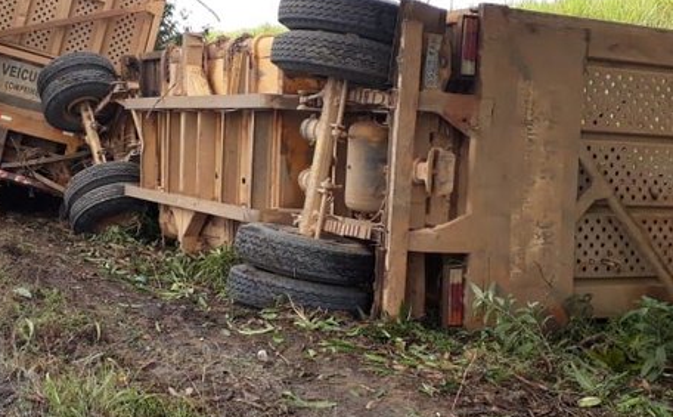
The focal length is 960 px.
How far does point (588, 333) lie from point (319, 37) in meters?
2.22

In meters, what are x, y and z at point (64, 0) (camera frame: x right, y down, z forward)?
(-2.95, -2.25, 10.14)

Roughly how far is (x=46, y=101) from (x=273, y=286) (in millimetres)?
4813

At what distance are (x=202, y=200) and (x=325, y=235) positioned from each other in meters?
1.68

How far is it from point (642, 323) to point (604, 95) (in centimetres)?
132

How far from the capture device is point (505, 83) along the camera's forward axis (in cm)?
531

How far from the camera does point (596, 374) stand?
476 centimetres

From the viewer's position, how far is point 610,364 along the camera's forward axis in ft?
16.9

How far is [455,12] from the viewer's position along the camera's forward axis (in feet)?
17.4

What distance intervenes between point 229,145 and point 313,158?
1111 mm

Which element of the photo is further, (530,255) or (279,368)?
(530,255)

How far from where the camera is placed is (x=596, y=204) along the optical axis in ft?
18.6

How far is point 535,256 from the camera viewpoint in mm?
5462

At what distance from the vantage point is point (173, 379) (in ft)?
13.7

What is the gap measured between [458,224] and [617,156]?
3.85 feet

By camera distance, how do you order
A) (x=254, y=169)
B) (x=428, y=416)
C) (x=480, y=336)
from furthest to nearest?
1. (x=254, y=169)
2. (x=480, y=336)
3. (x=428, y=416)

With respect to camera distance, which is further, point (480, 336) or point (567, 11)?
point (567, 11)

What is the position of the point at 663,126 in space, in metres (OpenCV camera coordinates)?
(1.94, -0.49, 5.91)

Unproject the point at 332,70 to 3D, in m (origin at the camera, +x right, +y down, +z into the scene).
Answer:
(-0.02, -0.76, 5.30)

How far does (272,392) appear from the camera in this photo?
4086mm

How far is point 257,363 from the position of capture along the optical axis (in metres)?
4.56

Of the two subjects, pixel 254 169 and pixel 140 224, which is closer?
pixel 254 169

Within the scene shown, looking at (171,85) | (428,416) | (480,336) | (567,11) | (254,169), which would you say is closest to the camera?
(428,416)
